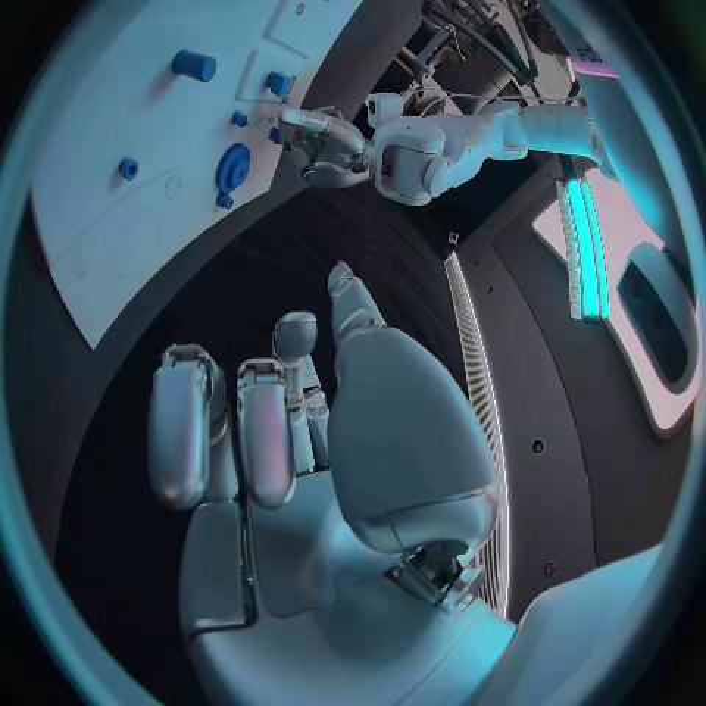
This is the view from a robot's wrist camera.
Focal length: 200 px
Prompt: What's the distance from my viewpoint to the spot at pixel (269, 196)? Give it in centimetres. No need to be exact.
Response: The spot at pixel (269, 196) sits about 40 centimetres away.

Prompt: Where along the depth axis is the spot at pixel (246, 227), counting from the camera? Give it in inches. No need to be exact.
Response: The depth is 15 inches.

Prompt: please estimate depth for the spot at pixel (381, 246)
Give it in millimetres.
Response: The spot at pixel (381, 246) sits about 1552 millimetres away.

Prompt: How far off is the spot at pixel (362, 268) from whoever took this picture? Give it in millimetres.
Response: Roughly 1228 millimetres.

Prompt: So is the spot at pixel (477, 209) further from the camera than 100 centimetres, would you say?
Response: yes

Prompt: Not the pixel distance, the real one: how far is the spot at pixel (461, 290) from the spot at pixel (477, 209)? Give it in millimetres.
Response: roughly 1255 millimetres

